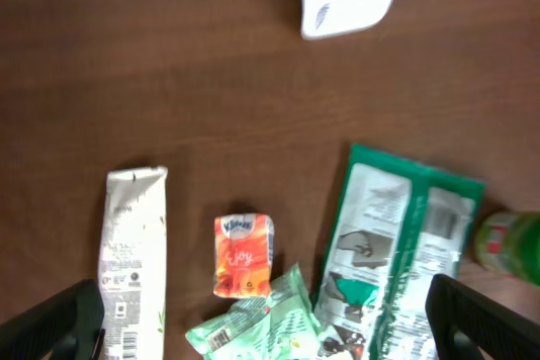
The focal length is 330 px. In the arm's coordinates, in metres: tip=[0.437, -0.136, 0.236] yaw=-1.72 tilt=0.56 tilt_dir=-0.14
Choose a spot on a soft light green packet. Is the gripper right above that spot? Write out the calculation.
Soft light green packet: pixel (267, 329)
Spot straight below the gripper: (265, 237)
Gap right in the image ≈ 0.002 m
Gap up in the image ≈ -0.084 m
Image right, in the arm's axes = (cos(yaw), sin(yaw)) = (cos(-1.72), sin(-1.72)) = (-0.149, -0.989)
Image up, in the arm's axes = (-sin(yaw), cos(yaw)) = (0.989, -0.149)
Move = gap right × image right + gap up × image up = 0.002 × (-0.149, -0.989) + (-0.084) × (0.989, -0.149) = (-0.083, 0.011) m
New position = tip + move = (0.437, -0.136) + (-0.083, 0.011) = (0.354, -0.125) m
Distance to move = √((-0.083)² + 0.011²) = 0.084 m
Lined up (within 0.02 m)? 0.084 ≥ 0.02, so no
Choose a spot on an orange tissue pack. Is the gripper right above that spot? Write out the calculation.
Orange tissue pack: pixel (244, 232)
Spot straight below the gripper: (265, 237)
Gap right in the image ≈ -0.021 m
Gap up in the image ≈ 0.004 m
Image right, in the arm's axes = (cos(yaw), sin(yaw)) = (cos(-1.72), sin(-1.72)) = (-0.149, -0.989)
Image up, in the arm's axes = (-sin(yaw), cos(yaw)) = (0.989, -0.149)
Move = gap right × image right + gap up × image up = -0.021 × (-0.149, -0.989) + 0.004 × (0.989, -0.149) = (0.007, 0.020) m
New position = tip + move = (0.437, -0.136) + (0.007, 0.020) = (0.444, -0.116) m
Distance to move = √(0.007² + 0.020²) = 0.021 m
Lined up (within 0.02 m)? 0.021 ≥ 0.02, so no
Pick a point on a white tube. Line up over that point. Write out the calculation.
White tube: pixel (131, 267)
Spot straight below the gripper: (265, 237)
Gap right in the image ≈ -0.124 m
Gap up in the image ≈ -0.030 m
Image right, in the arm's axes = (cos(yaw), sin(yaw)) = (cos(-1.72), sin(-1.72)) = (-0.149, -0.989)
Image up, in the arm's axes = (-sin(yaw), cos(yaw)) = (0.989, -0.149)
Move = gap right × image right + gap up × image up = -0.124 × (-0.149, -0.989) + (-0.030) × (0.989, -0.149) = (-0.011, 0.127) m
New position = tip + move = (0.437, -0.136) + (-0.011, 0.127) = (0.426, -0.009) m
Distance to move = √((-0.011)² + 0.127²) = 0.127 m
Lined up before the move (within 0.02 m)? 0.127 ≥ 0.02, so no
